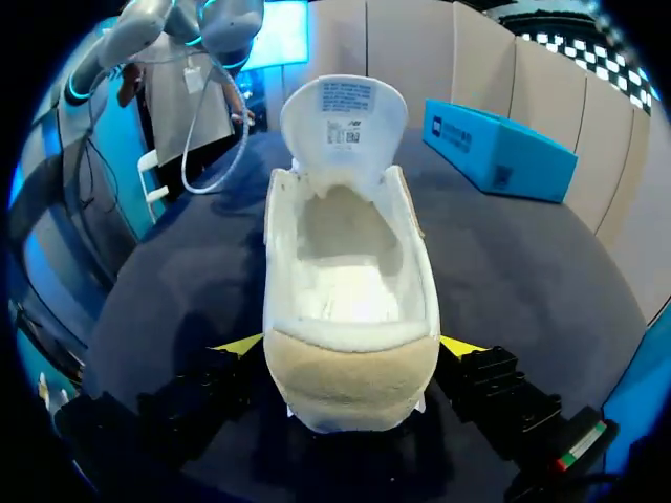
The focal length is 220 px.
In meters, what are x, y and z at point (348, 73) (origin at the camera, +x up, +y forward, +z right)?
(1.469, 1.312, -0.017)

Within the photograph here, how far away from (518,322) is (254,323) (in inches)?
9.90

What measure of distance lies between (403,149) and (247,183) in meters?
0.386

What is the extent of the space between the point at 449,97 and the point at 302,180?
1.838 metres

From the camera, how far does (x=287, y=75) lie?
4.277ft

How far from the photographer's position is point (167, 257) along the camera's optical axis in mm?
238

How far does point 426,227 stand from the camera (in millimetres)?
270

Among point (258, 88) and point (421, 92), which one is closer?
point (421, 92)

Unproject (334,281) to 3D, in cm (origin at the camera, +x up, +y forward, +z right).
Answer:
(-1.9, 18.0, -1.3)

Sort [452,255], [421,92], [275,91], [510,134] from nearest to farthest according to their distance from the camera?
[452,255], [510,134], [421,92], [275,91]

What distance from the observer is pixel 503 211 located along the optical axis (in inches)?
12.18

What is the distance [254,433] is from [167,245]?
0.299 m

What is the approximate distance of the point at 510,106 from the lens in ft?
4.290

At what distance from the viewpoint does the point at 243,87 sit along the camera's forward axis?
1.391 meters

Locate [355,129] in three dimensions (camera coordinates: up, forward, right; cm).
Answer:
(8.7, 13.2, 0.4)

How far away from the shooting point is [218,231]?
10.78 inches

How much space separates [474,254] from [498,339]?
0.111 m

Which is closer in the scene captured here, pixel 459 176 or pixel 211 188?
pixel 211 188

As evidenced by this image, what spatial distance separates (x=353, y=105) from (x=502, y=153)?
0.333m

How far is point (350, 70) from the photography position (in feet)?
4.235

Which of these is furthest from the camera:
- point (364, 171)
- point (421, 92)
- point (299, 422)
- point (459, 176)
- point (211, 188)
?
point (421, 92)

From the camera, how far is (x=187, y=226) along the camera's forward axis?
28.8cm

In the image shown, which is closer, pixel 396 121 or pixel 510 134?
pixel 396 121
